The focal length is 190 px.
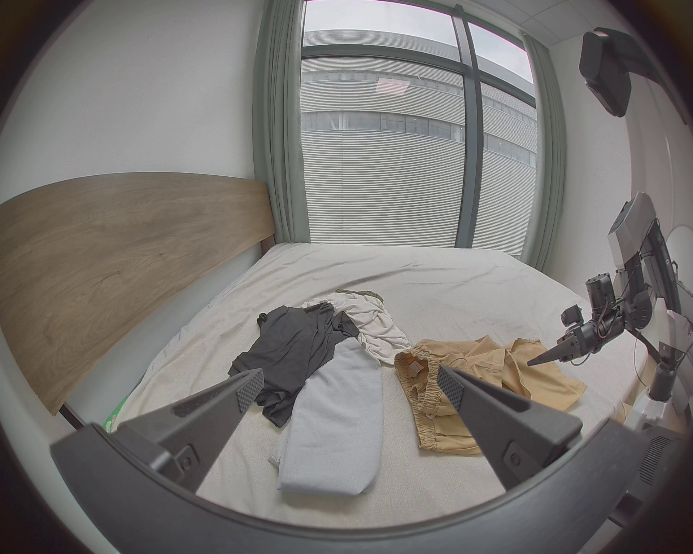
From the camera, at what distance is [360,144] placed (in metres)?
1.246

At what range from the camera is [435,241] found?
153.9cm

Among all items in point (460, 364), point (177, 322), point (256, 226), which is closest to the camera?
point (460, 364)

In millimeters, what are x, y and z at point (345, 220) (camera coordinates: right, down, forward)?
(-6, -456, 1460)

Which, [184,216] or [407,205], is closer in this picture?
[184,216]

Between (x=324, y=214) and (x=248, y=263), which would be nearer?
(x=248, y=263)

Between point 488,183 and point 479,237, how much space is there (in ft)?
1.569

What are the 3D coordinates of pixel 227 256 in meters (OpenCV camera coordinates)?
(-0.552, -0.093, 0.774)

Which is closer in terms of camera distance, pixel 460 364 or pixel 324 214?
pixel 460 364

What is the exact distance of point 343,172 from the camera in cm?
132.5

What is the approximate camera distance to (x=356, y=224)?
4.833 ft

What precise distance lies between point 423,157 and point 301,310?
1482mm

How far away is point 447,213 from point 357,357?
1531 millimetres

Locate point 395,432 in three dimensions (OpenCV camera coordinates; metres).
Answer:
(0.085, 0.270, 0.261)

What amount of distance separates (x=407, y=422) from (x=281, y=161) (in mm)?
1475

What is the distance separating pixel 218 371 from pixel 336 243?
129.4 cm

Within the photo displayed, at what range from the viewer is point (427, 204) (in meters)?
1.423

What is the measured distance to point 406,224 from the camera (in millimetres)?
1480

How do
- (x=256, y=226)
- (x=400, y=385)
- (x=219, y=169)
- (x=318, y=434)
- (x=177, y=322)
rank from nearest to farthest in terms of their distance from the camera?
(x=318, y=434), (x=400, y=385), (x=177, y=322), (x=219, y=169), (x=256, y=226)

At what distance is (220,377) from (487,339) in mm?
635

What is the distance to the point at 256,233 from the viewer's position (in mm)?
1067

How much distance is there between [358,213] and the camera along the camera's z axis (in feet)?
4.734

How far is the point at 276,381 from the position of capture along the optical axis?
315 millimetres
